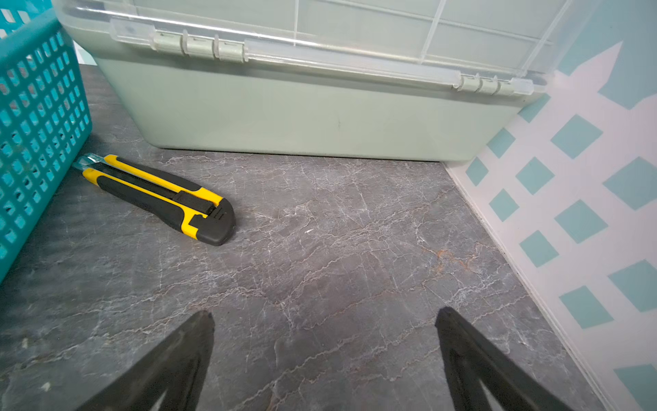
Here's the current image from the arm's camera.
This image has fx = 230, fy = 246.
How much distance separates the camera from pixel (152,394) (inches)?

2.4 in

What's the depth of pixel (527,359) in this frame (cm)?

17.5 cm

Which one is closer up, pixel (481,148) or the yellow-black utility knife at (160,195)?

The yellow-black utility knife at (160,195)

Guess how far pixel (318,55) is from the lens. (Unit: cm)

18.2 cm

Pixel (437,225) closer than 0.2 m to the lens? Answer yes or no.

No

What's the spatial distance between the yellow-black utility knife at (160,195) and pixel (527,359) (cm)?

31.7 cm

